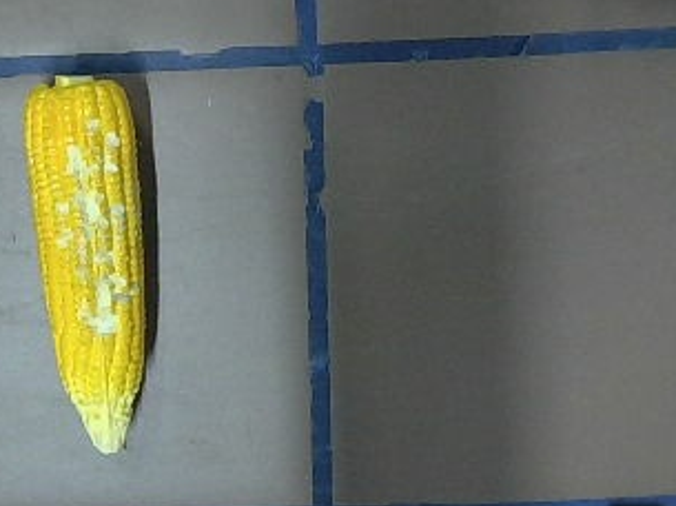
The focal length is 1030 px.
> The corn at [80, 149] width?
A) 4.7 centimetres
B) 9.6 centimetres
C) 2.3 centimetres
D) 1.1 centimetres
A)
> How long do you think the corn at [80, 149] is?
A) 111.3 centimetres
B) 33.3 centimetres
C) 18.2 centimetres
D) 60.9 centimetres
C)
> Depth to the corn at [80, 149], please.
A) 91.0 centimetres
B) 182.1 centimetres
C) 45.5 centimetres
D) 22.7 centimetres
C)
